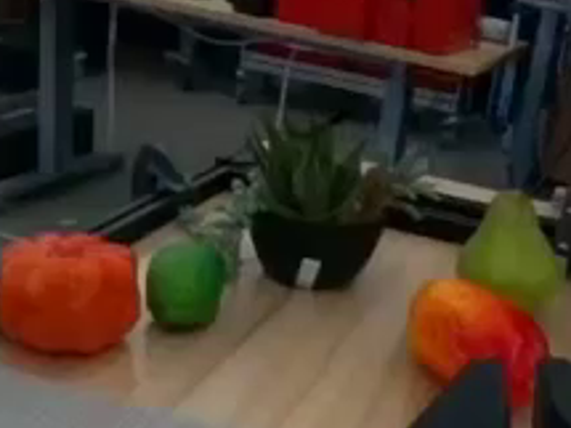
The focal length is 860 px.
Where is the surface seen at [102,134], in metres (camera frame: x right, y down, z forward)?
(-0.720, -0.319, 3.724)

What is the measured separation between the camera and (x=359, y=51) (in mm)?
2237

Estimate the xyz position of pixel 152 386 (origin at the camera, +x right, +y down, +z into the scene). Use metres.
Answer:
(-0.070, 0.094, 0.485)

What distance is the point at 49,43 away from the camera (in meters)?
3.14

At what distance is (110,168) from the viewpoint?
11.663 feet

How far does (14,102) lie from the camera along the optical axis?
347.5cm

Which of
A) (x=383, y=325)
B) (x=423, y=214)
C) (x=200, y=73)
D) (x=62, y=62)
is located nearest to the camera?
(x=383, y=325)

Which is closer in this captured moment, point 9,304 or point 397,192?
point 9,304

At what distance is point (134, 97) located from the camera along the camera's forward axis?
4289 mm

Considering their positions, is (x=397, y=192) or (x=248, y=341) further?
(x=397, y=192)

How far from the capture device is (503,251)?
23.39 inches

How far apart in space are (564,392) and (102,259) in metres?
0.44

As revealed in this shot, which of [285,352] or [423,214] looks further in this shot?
[423,214]

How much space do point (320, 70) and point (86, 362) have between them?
367.2 cm

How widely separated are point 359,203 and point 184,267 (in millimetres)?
130

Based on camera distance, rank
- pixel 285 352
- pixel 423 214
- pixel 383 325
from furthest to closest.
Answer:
1. pixel 423 214
2. pixel 383 325
3. pixel 285 352

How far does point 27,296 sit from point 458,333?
23.4cm

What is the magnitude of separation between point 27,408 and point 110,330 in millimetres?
65

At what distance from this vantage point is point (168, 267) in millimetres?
540

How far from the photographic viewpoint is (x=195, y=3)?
2.40m

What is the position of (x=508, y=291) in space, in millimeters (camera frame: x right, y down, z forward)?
(157, 54, 588)

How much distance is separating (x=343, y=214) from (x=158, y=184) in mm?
212

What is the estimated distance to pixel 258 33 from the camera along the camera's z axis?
234.1 centimetres
